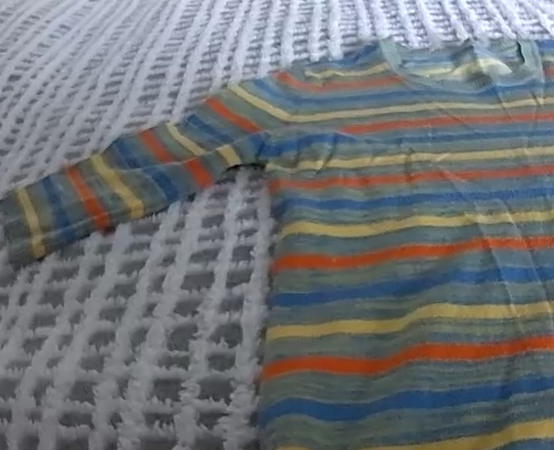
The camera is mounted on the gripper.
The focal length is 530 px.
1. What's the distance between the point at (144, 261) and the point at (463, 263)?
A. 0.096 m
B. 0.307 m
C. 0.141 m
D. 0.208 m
D
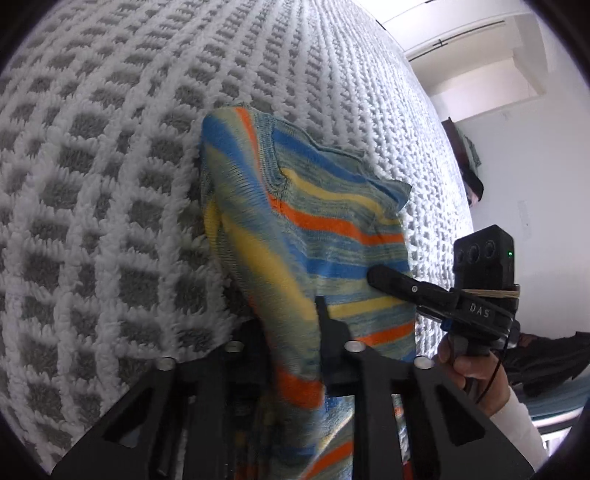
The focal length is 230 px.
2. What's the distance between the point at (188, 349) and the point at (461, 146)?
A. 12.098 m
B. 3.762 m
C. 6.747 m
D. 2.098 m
D
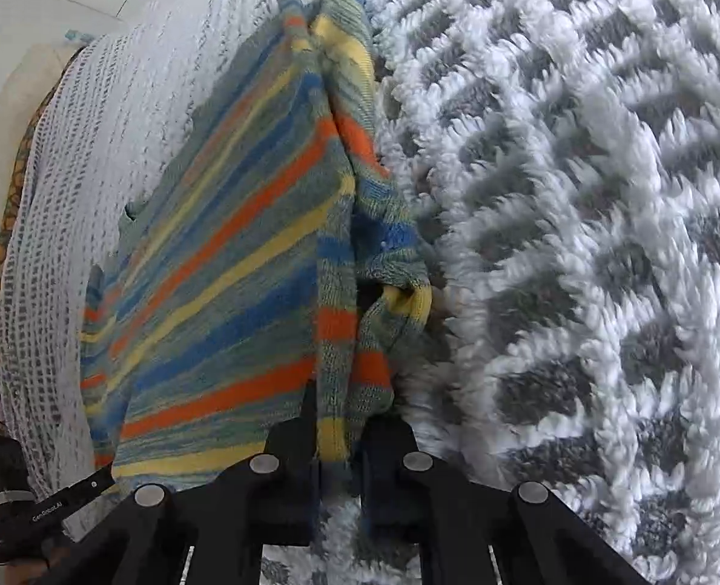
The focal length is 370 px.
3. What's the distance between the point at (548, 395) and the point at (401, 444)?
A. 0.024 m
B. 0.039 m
B
